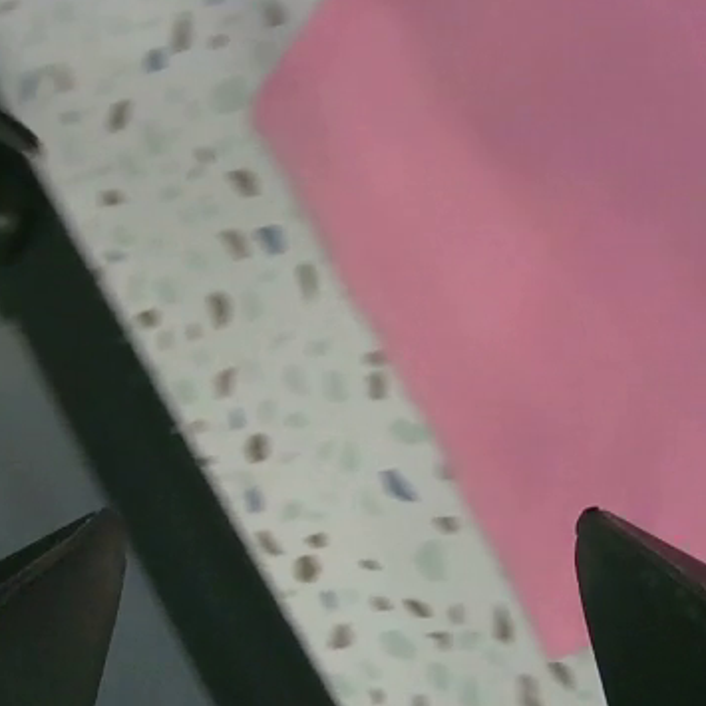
Give me the fingertip distance to the pink cloth at pixel (639, 195). Report lengths in cm.
Approximately 17.7 centimeters.
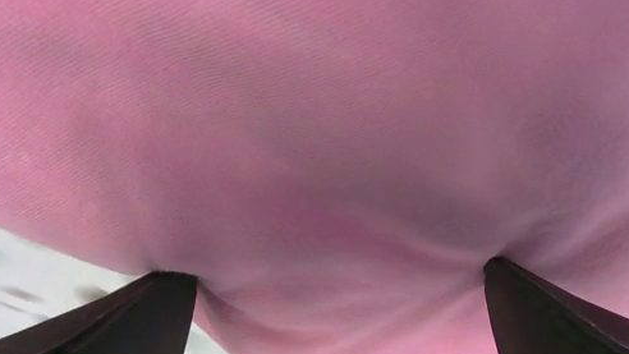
Give me the fingertip distance to the pink cloth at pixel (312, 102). Report lengths in cm.
Approximately 6.3 centimeters.
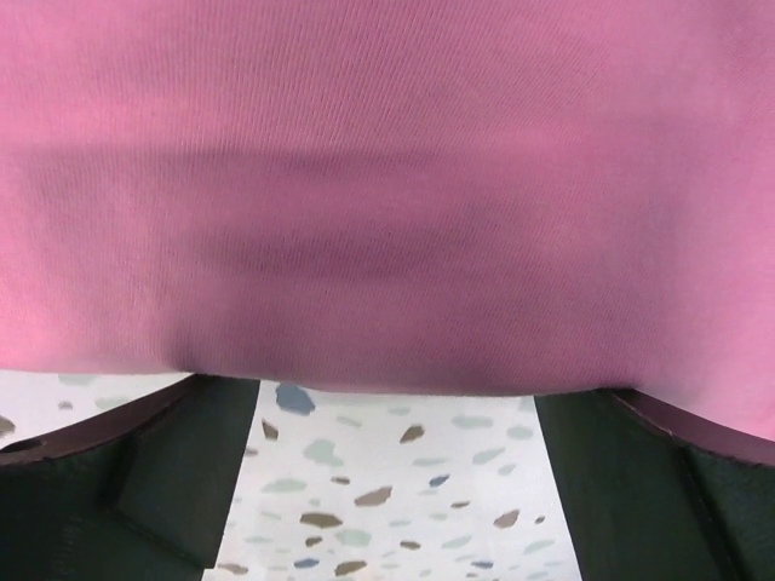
Give me the fingertip distance to the pink cloth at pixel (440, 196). Report lengths in cm.
Approximately 6.6 centimeters.
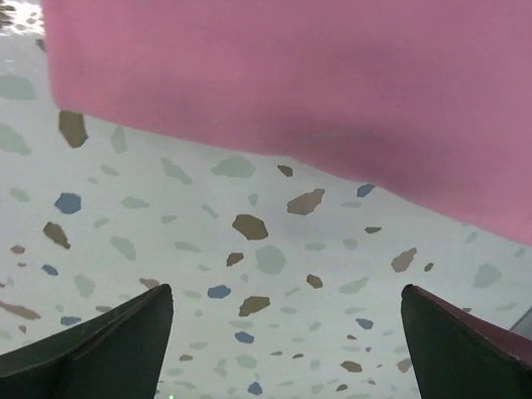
Give me the fingertip distance to the pink cloth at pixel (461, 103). Report lengths in cm.
Approximately 11.0 centimeters.
